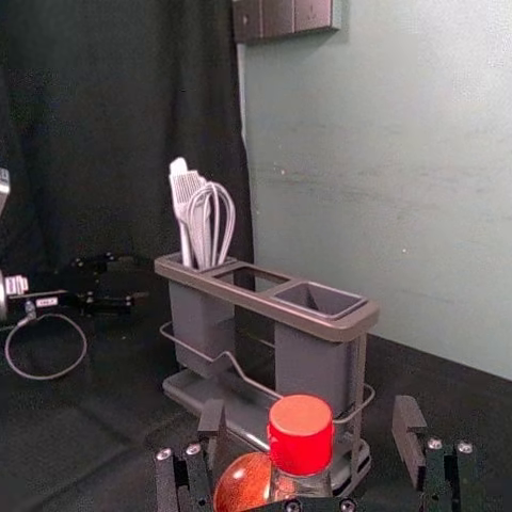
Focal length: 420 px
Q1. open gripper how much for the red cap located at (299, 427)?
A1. 1 in

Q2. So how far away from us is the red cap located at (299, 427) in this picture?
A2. 7 in

